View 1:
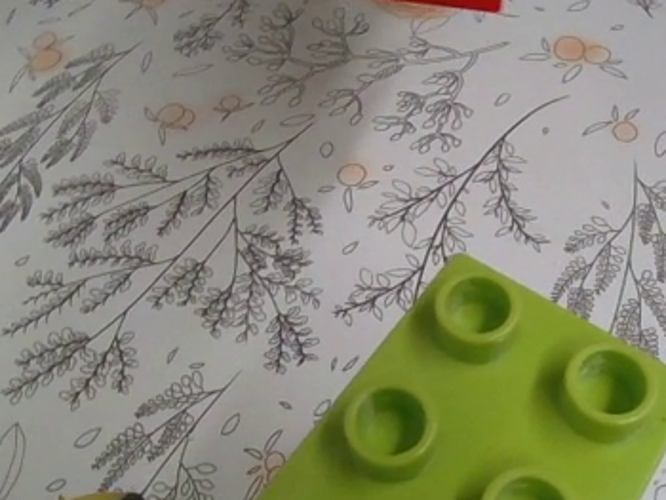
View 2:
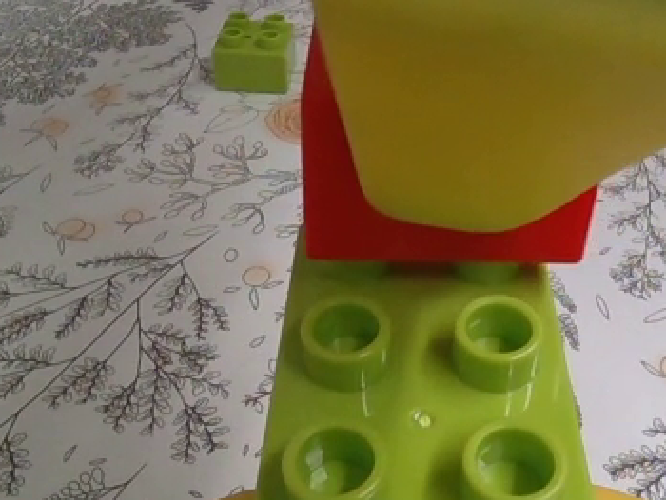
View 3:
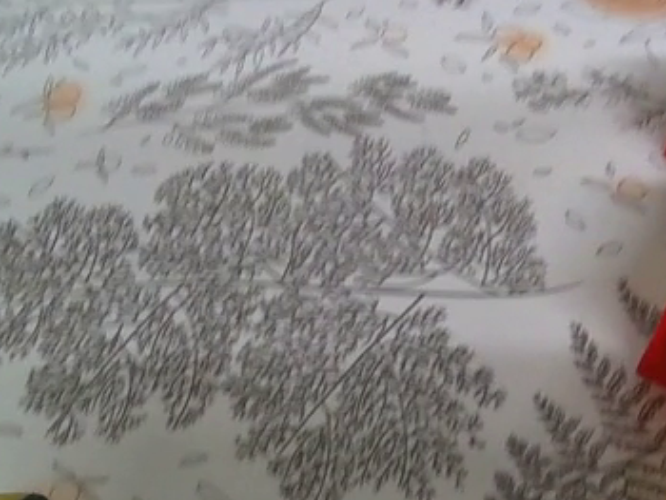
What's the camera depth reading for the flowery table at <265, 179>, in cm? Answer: 21.3
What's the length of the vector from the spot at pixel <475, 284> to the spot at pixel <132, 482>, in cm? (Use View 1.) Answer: 13.4
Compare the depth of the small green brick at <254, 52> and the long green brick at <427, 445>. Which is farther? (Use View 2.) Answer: small green brick
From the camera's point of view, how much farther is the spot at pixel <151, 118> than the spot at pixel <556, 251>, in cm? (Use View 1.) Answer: 4.9
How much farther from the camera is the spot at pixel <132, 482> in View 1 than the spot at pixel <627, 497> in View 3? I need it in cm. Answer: 3.8
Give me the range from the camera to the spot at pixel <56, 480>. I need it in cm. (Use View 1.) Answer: 19.1
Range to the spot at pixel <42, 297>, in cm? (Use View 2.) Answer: 23.8
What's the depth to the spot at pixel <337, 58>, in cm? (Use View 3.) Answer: 24.0
